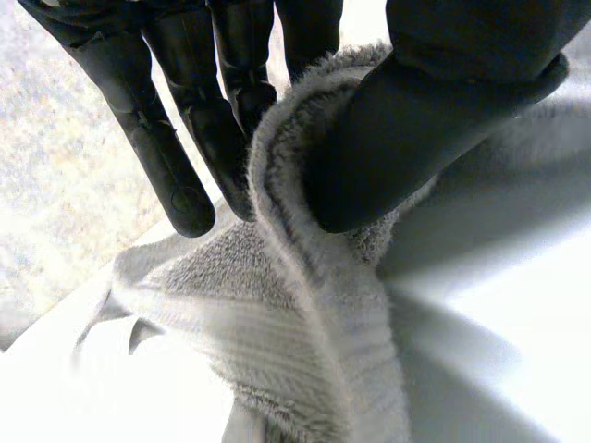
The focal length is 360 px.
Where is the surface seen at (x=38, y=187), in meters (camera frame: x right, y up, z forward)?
(-0.382, 0.051, 0.535)

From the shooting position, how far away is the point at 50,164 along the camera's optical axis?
0.537 meters

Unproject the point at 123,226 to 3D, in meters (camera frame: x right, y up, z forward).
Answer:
(-0.283, -0.008, 0.594)

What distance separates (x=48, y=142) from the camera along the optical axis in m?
0.532

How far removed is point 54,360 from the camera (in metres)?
0.404

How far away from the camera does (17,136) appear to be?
514 mm

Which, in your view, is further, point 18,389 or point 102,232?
point 102,232

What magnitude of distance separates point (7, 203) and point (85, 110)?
0.576 ft

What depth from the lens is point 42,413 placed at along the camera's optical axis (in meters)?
0.335

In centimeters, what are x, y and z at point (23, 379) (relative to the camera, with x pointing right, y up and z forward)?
(-30.7, -17.9, 40.5)

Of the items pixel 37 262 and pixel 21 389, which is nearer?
pixel 21 389

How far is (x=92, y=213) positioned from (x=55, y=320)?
167 mm

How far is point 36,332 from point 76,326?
4.79 inches

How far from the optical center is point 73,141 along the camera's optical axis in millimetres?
545

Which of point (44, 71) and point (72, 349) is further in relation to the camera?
point (44, 71)

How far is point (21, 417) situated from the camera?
344mm

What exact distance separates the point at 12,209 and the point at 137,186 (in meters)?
0.173

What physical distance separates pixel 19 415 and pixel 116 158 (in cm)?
36.6

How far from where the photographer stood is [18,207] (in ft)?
1.734

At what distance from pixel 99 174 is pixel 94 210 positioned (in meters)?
0.058

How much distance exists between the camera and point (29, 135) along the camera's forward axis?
520 mm
